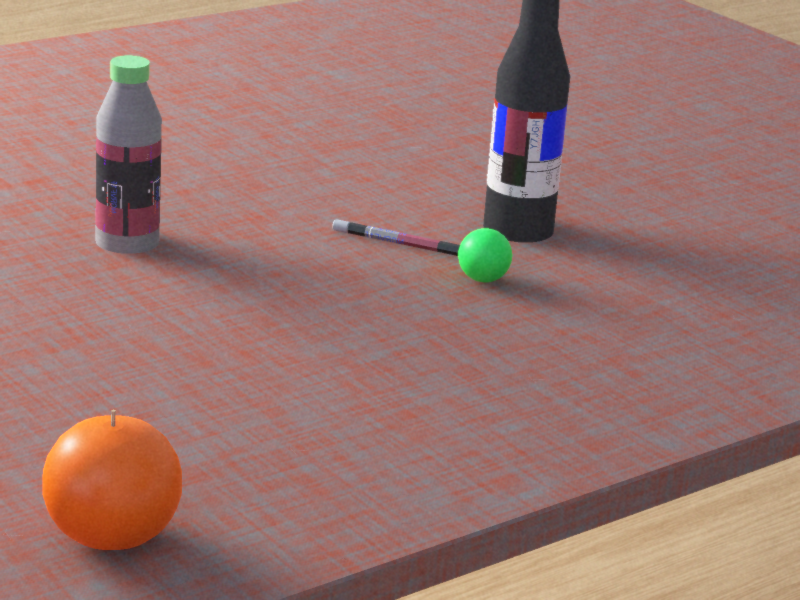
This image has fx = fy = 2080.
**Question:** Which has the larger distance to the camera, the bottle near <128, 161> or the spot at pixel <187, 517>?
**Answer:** The bottle near <128, 161>

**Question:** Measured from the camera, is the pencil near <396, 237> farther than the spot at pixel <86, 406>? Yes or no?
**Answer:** Yes

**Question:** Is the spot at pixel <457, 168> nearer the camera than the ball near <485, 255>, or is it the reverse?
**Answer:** The ball near <485, 255>

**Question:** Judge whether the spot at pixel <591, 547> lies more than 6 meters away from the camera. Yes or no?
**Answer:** No

